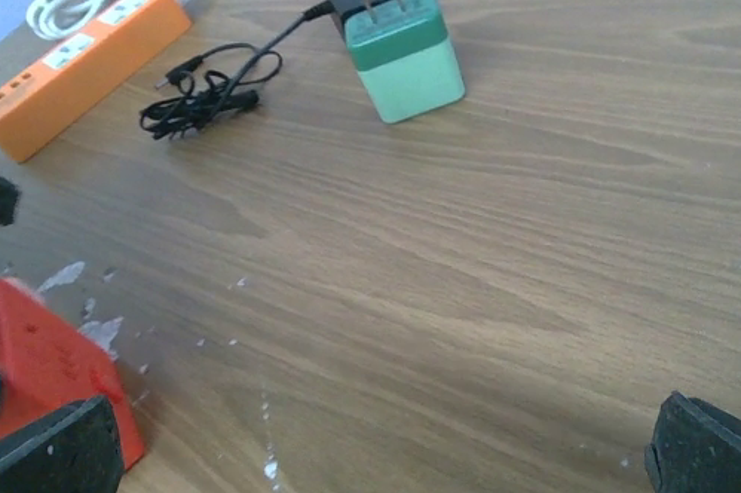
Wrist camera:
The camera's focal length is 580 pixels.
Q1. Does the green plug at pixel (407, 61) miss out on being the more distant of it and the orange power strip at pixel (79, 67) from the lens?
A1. yes

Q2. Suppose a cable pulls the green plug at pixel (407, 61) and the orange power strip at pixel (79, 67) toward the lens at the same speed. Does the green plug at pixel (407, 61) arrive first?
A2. yes

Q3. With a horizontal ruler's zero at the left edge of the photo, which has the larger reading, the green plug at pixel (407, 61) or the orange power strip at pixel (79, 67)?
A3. the green plug

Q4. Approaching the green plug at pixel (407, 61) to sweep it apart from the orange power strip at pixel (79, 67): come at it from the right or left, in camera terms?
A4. left

